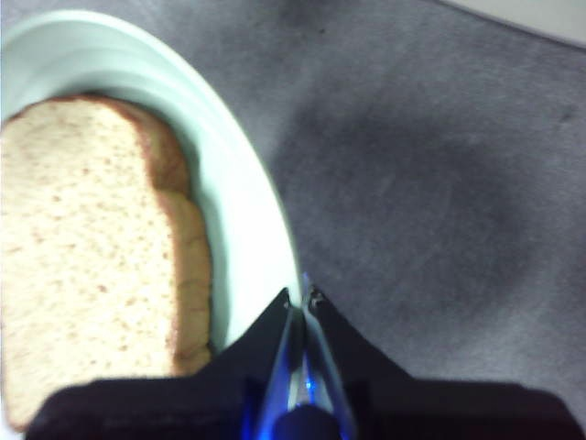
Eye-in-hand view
### Measure how far the bread seen at (x=92, y=248) and the plate seen at (x=243, y=229) are from each other.
66 millimeters

### Measure how far the spot at pixel (x=439, y=312) and the spot at pixel (x=330, y=390) are from each other.
195 millimeters

### Measure how far the spot at pixel (x=319, y=346) and the spot at pixel (x=107, y=371) are from each other.
114 millimeters

### Measure how far the spot at pixel (x=25, y=99) and the spot at pixel (x=5, y=53) are from each other.
24 millimeters

### Need depth of the bread seen at (x=92, y=248) from the camera.
I'd estimate 168 millimeters.

